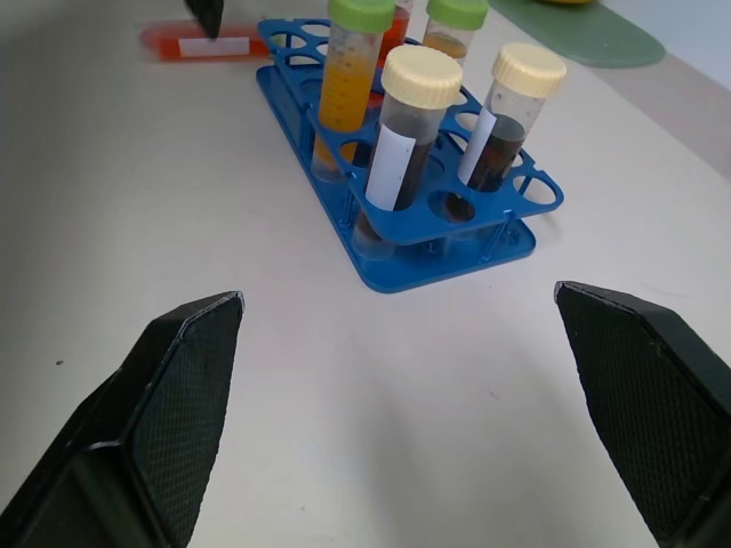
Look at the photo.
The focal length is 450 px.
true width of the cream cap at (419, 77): 3.3 centimeters
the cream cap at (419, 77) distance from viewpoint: 18.3 centimeters
